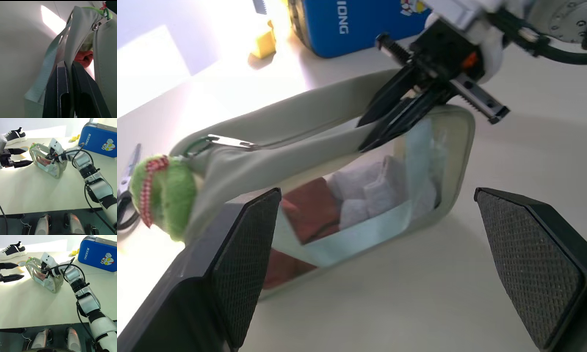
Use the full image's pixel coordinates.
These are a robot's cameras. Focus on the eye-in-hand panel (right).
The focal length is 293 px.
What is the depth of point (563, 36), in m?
0.23
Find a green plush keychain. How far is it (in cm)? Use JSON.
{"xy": [163, 195], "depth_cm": 19.6}
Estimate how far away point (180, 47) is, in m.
0.74
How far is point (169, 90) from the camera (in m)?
0.56
